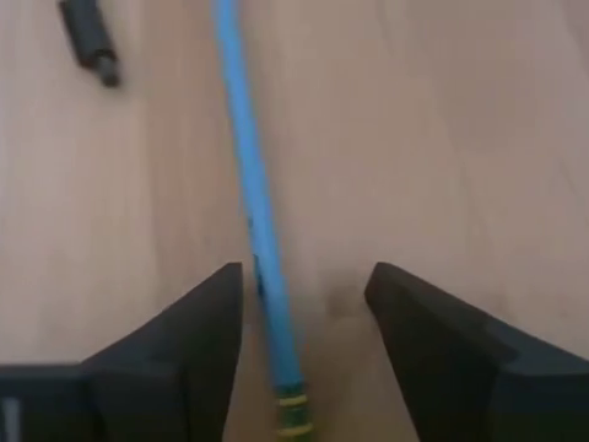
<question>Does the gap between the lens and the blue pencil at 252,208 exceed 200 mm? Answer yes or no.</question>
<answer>no</answer>
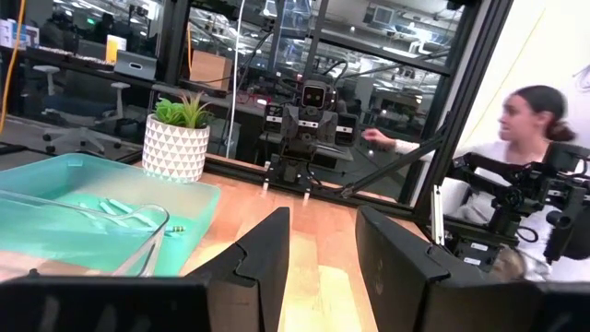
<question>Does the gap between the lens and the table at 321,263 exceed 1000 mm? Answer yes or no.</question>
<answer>no</answer>
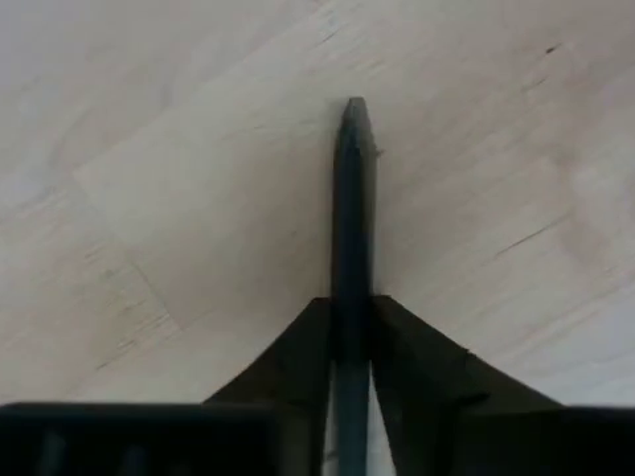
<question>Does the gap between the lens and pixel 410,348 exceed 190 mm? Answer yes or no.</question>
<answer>no</answer>
